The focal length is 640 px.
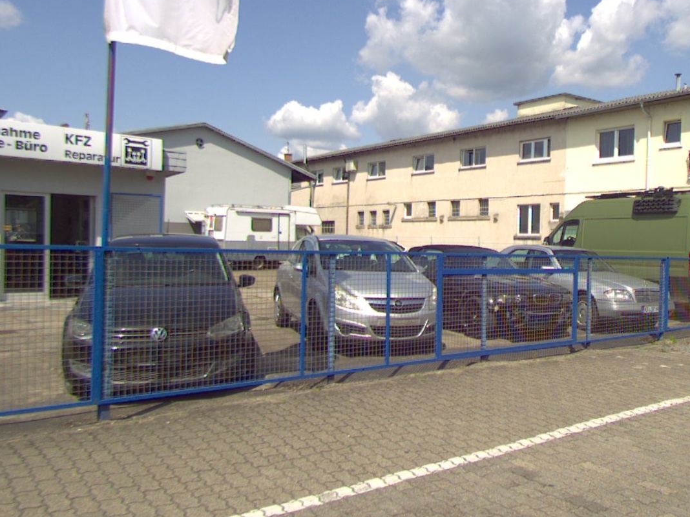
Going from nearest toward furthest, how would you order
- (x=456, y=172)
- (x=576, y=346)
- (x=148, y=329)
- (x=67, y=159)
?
1. (x=148, y=329)
2. (x=576, y=346)
3. (x=67, y=159)
4. (x=456, y=172)

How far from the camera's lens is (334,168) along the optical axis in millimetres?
44964

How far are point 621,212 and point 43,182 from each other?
11764 millimetres

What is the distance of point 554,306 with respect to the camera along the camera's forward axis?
7883 mm

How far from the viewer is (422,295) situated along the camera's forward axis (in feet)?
25.7

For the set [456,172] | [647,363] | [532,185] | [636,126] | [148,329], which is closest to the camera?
[148,329]

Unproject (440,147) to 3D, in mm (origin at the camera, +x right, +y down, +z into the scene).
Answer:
(5356, -5934, 35243)

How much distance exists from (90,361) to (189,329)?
3.87 feet

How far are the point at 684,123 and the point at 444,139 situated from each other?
46.4 feet

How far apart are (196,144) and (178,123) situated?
4.80 feet

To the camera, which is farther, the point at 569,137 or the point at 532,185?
the point at 532,185

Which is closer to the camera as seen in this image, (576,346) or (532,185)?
(576,346)

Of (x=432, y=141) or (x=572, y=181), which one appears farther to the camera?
(x=432, y=141)

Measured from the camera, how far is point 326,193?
149ft

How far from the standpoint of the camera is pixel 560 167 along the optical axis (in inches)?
1108

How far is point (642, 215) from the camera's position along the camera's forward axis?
1262 centimetres

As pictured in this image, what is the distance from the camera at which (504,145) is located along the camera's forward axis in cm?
3114

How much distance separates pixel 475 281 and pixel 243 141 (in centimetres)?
3045

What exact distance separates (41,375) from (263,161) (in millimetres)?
30761

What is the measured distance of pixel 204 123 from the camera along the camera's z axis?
115 feet

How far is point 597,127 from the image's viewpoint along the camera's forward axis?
2644cm

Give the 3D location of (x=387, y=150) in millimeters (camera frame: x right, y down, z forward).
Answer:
(2725, -6366, 39431)

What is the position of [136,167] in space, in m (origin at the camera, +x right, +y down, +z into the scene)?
(-4.16, -1.78, 13.77)
